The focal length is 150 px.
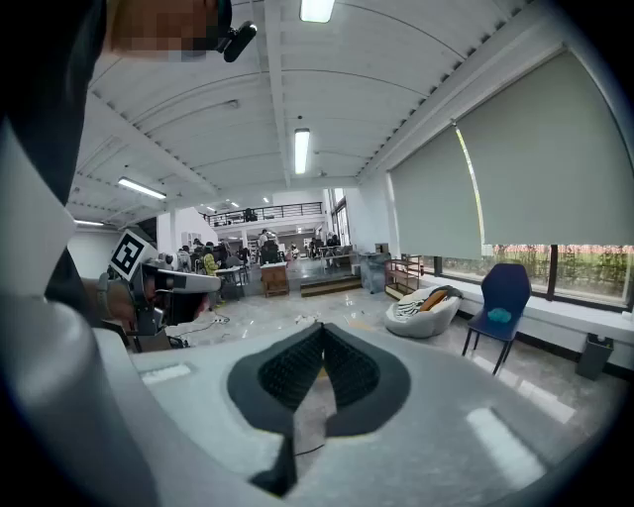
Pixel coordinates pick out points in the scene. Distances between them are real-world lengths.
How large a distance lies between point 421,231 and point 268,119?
302.2 centimetres

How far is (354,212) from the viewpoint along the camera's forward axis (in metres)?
4.839

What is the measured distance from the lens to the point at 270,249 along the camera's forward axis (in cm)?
457.5

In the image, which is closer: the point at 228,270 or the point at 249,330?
the point at 249,330

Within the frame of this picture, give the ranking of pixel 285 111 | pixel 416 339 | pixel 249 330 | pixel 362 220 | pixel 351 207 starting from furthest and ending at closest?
1. pixel 351 207
2. pixel 362 220
3. pixel 249 330
4. pixel 285 111
5. pixel 416 339

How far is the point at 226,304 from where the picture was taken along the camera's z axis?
123.05 inches

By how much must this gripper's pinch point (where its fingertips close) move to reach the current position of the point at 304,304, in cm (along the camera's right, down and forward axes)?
(-32.8, 108.2, 283.0)

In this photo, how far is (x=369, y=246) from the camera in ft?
13.567

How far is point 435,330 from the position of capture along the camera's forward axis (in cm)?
127.3

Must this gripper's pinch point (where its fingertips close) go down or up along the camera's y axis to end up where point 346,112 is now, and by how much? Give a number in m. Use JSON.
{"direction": "up", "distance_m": 1.989}

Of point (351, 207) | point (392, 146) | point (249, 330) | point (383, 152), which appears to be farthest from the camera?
point (351, 207)

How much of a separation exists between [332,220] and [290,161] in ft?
13.755

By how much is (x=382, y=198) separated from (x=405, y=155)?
3.531 ft

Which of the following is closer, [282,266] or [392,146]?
[392,146]

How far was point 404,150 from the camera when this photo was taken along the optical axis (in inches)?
87.04

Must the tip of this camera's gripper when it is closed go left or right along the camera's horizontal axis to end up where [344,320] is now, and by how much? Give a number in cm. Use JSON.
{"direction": "right", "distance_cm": 35.7}

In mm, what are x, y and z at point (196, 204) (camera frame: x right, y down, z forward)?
(-3444, -1230, 3369)

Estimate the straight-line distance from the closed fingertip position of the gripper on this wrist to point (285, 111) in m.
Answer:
2.409

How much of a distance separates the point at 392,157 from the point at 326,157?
137.5 cm

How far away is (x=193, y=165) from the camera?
212.8 centimetres

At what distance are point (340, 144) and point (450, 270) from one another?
2.966m

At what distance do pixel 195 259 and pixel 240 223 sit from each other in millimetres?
3207

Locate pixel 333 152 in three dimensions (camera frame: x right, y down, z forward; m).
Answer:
(0.250, -1.965, 2.764)

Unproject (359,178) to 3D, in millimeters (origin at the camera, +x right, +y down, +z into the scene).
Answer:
(1072, -1982, 3946)

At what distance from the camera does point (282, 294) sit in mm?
3693

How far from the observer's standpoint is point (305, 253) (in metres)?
6.996

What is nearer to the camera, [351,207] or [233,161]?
[233,161]
